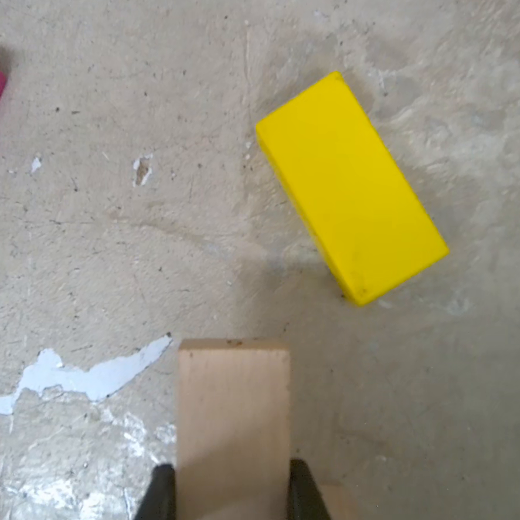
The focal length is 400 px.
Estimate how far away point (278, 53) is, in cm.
13.0
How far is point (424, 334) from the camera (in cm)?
12.0
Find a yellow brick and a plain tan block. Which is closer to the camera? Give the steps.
Yellow brick: at (351, 188), depth: about 11.1 cm
Plain tan block: at (233, 401), depth: about 8.7 cm
Compare the depths: 8.7 < 11.1
Answer: plain tan block
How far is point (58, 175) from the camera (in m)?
0.136
